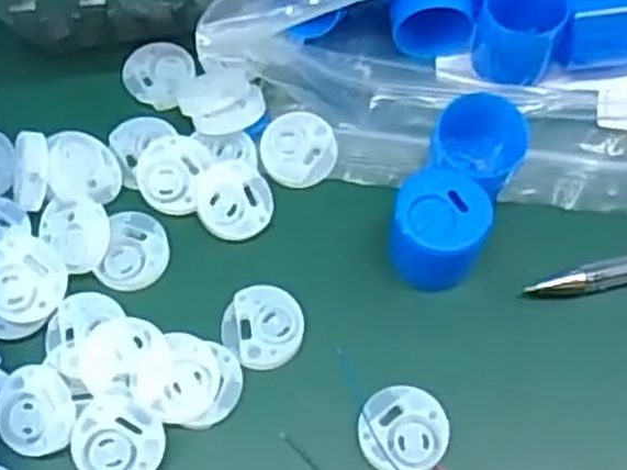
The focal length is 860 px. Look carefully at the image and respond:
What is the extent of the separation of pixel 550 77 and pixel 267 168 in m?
0.111

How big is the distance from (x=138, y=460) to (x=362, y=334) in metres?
0.078

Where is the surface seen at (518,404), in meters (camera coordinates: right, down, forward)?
(0.063, 0.052, 0.265)

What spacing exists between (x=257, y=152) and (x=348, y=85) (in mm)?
40

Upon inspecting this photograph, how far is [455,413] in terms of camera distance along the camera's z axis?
0.260m

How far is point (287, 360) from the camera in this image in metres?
0.265

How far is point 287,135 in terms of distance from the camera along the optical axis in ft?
0.975

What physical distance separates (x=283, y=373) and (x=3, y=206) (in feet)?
0.359

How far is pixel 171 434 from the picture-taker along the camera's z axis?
25.3 cm

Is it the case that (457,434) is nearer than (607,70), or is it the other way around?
(457,434)

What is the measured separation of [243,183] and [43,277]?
71mm

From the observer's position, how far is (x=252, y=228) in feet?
0.934

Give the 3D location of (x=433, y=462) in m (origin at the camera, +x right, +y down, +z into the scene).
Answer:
(0.035, 0.066, 0.250)

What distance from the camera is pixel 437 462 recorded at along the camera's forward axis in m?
0.251

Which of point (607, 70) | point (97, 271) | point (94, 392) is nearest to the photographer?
point (94, 392)

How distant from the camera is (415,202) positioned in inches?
10.26

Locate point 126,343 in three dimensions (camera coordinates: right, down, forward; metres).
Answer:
(-0.056, 0.032, 0.254)

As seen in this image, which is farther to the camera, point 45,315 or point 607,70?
point 607,70

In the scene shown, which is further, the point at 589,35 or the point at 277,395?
the point at 589,35

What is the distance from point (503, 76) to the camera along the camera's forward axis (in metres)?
0.317

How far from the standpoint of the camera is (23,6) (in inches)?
11.40

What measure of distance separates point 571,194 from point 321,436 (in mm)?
118

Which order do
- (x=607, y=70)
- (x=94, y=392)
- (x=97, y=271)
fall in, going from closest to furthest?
(x=94, y=392) < (x=97, y=271) < (x=607, y=70)
